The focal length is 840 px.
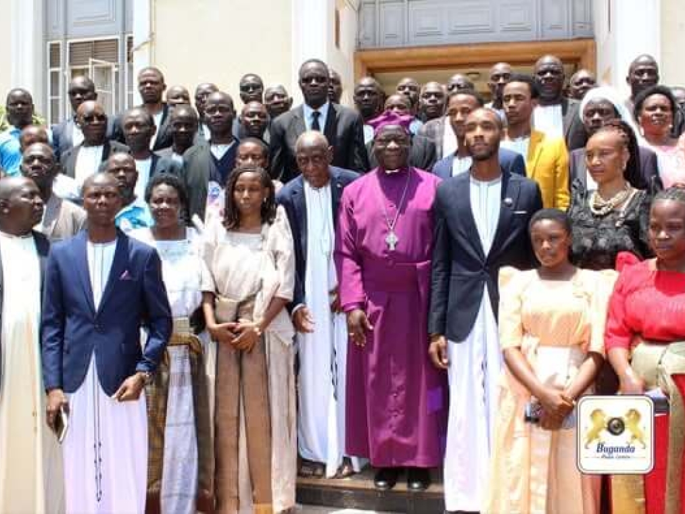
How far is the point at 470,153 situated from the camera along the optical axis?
4.87 meters

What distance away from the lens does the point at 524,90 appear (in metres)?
5.31

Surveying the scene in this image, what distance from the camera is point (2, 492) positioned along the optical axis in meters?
4.29

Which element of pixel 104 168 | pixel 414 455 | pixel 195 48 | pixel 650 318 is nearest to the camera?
pixel 650 318

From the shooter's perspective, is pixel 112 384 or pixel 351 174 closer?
pixel 112 384

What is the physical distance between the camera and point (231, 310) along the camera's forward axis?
4654mm

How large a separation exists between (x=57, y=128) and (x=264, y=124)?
7.03 ft

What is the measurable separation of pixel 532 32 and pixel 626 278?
10.5 metres

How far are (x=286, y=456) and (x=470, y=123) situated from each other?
83.5 inches

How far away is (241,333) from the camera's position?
4608mm

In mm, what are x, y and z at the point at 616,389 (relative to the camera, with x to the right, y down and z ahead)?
(1343, 652, 4135)

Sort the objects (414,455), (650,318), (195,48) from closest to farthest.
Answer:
(650,318), (414,455), (195,48)

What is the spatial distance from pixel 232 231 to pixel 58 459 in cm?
155

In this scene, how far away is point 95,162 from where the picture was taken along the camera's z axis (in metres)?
6.66

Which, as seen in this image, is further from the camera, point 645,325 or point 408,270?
point 408,270

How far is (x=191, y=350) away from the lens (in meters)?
4.64

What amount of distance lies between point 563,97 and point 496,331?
9.27ft

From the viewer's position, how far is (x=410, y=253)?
15.8 feet

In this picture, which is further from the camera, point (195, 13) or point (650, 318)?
point (195, 13)

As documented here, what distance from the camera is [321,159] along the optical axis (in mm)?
5175

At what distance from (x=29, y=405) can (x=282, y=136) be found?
2.79m

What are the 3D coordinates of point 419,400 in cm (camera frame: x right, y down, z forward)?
(44, 81, 475)

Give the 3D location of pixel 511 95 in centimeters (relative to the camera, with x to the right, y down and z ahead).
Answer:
(107, -102, 532)
